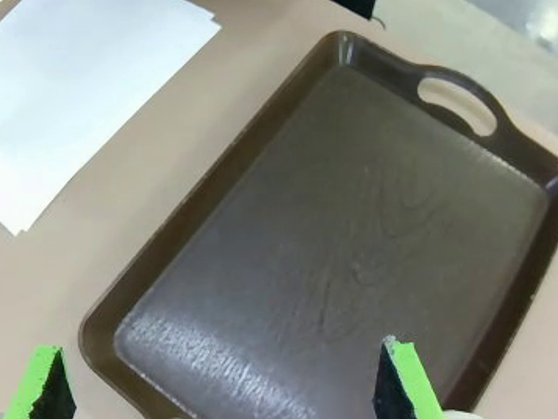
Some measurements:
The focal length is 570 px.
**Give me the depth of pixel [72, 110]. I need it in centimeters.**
47.2

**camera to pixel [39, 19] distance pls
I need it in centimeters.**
51.2

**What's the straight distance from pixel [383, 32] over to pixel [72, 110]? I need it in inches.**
11.9

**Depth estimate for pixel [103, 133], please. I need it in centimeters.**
46.4

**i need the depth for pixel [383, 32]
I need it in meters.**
0.532

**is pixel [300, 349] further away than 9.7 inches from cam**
Yep.

